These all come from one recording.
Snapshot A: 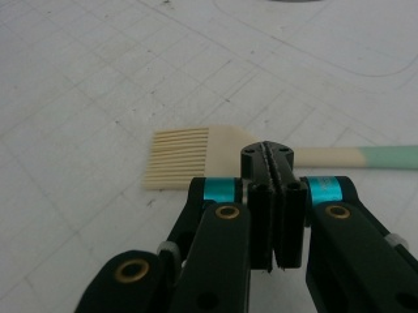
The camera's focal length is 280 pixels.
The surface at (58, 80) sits 7.0 in from the camera.
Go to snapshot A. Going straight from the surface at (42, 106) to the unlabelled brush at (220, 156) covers 4.3 in.
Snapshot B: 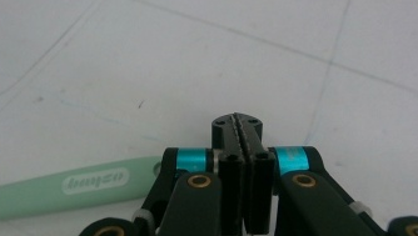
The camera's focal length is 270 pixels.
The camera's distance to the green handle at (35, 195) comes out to 3.9 in.
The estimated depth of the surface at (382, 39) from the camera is 5.7 in.
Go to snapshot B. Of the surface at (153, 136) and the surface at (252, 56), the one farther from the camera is the surface at (252, 56).
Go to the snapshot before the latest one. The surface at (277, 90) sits 5.9 in from the camera.
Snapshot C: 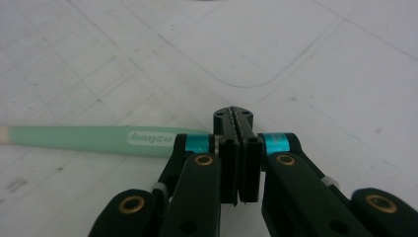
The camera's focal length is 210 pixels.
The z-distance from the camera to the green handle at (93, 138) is 4.2 in.
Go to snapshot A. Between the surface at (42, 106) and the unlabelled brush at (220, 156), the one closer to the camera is the unlabelled brush at (220, 156).
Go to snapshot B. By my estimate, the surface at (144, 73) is 5.1 in from the camera.
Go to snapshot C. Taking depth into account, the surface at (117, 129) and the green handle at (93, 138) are 0.5 in apart.
